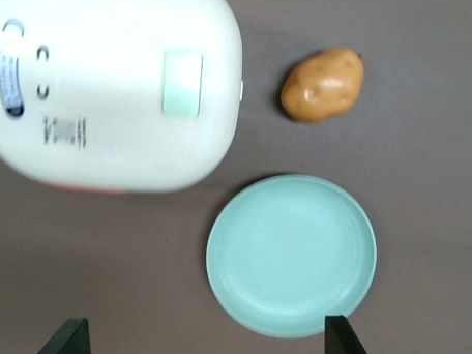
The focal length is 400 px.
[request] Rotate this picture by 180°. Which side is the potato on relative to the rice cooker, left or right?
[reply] left
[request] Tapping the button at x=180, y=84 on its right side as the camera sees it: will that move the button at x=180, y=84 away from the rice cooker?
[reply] no
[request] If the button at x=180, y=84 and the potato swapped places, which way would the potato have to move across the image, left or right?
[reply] left
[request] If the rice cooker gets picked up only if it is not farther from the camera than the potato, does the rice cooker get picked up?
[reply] yes
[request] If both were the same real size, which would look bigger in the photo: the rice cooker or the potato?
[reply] the rice cooker
